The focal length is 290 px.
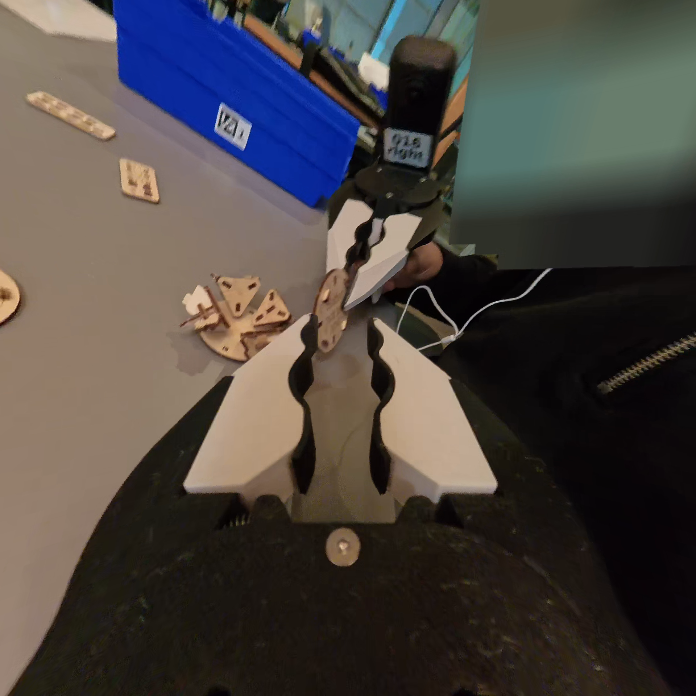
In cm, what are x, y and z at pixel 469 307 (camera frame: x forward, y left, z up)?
(37.7, -15.7, 5.2)

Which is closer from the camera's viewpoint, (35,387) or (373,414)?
(35,387)

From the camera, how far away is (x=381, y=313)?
342 millimetres

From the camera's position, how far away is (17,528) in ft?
0.327

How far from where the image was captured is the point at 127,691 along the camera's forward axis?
3.7 centimetres

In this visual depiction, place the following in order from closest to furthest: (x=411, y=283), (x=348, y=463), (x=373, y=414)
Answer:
1. (x=348, y=463)
2. (x=373, y=414)
3. (x=411, y=283)

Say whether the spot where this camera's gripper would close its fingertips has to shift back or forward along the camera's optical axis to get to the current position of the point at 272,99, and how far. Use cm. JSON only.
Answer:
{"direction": "forward", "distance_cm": 18.9}

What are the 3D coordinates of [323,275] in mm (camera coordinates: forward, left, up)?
(325, 28, 80)

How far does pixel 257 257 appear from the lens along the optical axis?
0.906ft

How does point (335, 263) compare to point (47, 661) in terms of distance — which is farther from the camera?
point (335, 263)

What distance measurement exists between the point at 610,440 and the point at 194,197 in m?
0.376

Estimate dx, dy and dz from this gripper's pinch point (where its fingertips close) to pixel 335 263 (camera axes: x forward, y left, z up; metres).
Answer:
(0.049, 0.009, 0.044)

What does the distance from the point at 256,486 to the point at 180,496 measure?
0.051 ft

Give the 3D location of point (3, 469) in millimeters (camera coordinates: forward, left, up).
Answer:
(106, 126, -44)

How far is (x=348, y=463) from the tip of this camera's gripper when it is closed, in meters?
0.096

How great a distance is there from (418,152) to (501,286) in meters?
0.191

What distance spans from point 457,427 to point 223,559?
0.059 meters

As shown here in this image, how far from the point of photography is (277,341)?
0.113 metres

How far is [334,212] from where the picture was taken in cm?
23.0

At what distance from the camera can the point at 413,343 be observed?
1.145 feet

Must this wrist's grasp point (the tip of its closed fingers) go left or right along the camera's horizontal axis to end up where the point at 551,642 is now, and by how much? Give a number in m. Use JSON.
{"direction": "right", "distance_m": 0.028}

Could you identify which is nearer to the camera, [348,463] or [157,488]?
[157,488]

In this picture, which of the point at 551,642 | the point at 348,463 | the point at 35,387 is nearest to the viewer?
the point at 551,642

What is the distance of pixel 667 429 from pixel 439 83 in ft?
0.804

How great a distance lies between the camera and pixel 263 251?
28.9cm

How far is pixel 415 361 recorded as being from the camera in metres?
0.102

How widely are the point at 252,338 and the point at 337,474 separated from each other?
0.097 metres
